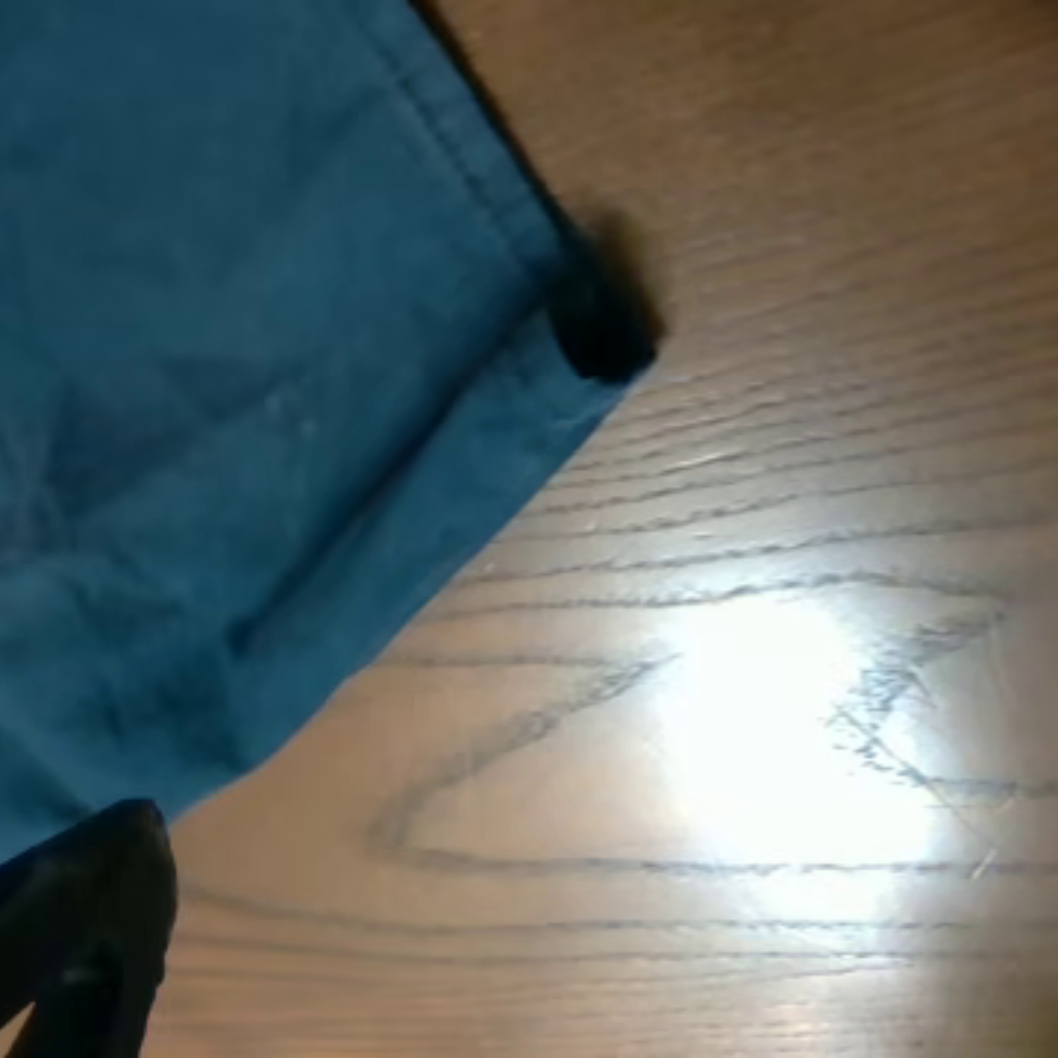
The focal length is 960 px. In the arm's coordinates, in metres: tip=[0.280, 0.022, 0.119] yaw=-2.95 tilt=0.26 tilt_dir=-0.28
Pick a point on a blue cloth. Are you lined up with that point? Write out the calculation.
Blue cloth: pixel (174, 339)
Spot straight below the gripper: (770, 509)
Gap right in the picture: about -0.152 m
Gap up in the picture: about 0.032 m
Picture right, in the arm's axes = (cos(yaw), sin(yaw)) = (cos(-2.95), sin(-2.95)) = (-0.982, -0.190)
Picture up, in the arm's axes = (-sin(yaw), cos(yaw)) = (0.190, -0.982)
Move = gap right * picture right + gap up * picture up = -0.152 * (-0.982, -0.190) + 0.032 * (0.190, -0.982) = (0.155, -0.003) m
New position = tip + move = (0.280, 0.022) + (0.155, -0.003) = (0.435, 0.019) m
Length of the move = sqrt(0.155^2 + (-0.003)^2) = 0.155 m
Lined up (within 0.02 m)? 0.155 >= 0.02, so no
